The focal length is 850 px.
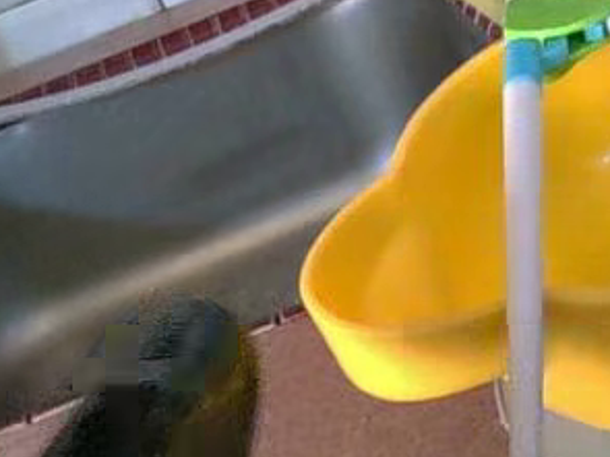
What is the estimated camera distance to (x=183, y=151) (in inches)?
22.07

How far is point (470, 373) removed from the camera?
123mm

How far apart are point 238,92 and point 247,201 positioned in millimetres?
79

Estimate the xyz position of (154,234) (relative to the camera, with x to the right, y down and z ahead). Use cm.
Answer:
(-10.1, 0.5, 58.9)

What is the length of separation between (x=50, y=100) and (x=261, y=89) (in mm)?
126

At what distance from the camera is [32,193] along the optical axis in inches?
22.25

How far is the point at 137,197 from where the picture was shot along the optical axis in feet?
1.882

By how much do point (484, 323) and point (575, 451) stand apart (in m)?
0.057

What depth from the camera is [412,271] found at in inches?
6.22

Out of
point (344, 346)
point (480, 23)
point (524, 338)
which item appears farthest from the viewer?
point (480, 23)

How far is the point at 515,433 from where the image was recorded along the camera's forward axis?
106mm

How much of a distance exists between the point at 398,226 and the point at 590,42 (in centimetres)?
5.4

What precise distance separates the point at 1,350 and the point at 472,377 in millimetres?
511

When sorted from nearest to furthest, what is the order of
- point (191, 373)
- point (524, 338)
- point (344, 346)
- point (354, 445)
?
1. point (191, 373)
2. point (524, 338)
3. point (344, 346)
4. point (354, 445)

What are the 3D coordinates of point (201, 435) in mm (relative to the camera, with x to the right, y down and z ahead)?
(-10, 20, 82)

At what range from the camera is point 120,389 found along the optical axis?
0.268ft

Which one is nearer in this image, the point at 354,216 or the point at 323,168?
the point at 354,216

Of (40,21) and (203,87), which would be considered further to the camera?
(40,21)

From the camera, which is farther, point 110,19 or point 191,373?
point 110,19

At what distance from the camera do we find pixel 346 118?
55.7cm

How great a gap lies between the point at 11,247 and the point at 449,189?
461mm

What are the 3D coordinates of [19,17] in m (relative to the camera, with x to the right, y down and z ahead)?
(-0.188, -0.140, 0.598)

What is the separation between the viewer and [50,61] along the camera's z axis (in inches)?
23.53
